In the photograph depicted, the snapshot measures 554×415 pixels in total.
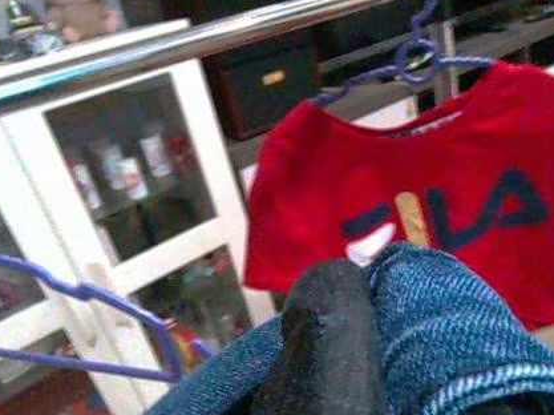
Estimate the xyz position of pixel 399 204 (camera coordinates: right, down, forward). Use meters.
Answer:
(0.138, -0.004, 0.603)

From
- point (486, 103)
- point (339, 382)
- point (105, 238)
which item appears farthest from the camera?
point (105, 238)

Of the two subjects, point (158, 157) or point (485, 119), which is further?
point (158, 157)

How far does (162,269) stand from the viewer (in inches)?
43.80

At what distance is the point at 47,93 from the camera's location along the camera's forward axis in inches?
13.88

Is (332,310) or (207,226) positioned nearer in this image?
(332,310)

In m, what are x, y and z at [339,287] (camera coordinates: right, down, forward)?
(0.009, 0.012, 0.077)

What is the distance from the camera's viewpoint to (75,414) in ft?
4.046

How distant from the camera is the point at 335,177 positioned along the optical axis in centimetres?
59.8

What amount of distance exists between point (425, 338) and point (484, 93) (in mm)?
526

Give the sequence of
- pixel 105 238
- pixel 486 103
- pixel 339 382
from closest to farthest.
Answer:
pixel 339 382
pixel 486 103
pixel 105 238

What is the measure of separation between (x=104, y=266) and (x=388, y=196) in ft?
2.098

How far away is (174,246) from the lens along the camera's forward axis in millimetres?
1119

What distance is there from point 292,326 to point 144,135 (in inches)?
42.63

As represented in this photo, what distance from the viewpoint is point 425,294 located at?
3.16 inches

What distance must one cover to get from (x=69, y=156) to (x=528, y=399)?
1.037 meters

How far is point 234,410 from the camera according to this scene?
10.1 centimetres

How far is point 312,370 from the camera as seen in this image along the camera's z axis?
0.061 meters

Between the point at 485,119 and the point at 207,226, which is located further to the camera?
the point at 207,226

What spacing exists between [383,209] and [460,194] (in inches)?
3.45

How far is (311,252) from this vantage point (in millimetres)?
621

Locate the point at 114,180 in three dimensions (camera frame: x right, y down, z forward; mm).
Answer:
(-306, -50, 1072)

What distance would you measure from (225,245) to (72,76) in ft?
2.783
